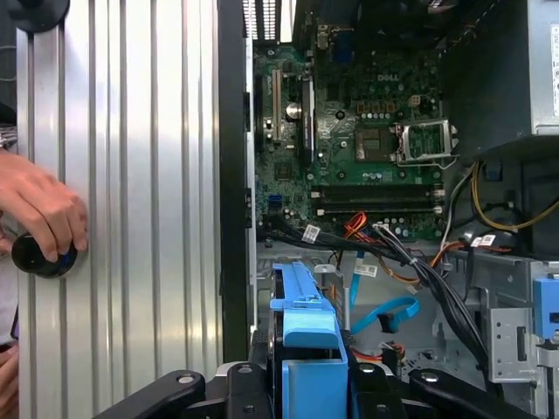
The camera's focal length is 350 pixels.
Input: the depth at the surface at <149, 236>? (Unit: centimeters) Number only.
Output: 44.2
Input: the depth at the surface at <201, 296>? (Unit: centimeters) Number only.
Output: 44.3
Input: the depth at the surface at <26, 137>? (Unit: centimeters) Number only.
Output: 44.1
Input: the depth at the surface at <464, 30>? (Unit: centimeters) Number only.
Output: 38.1
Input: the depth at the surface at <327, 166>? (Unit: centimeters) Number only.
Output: 42.7
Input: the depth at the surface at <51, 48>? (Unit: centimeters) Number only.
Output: 44.9
